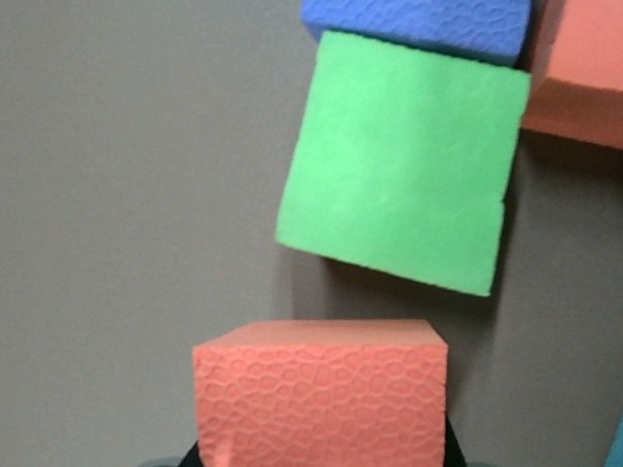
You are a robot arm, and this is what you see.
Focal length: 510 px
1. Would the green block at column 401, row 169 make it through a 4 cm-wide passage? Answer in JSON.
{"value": false}
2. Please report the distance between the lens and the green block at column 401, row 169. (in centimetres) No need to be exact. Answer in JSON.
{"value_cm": 13}
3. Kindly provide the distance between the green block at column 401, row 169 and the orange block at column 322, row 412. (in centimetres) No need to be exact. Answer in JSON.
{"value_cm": 6}
